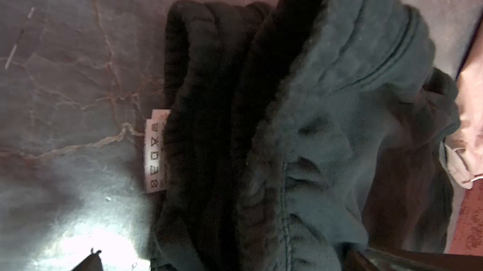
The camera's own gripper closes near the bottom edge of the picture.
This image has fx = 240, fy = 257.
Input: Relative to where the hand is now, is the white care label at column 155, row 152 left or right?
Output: left
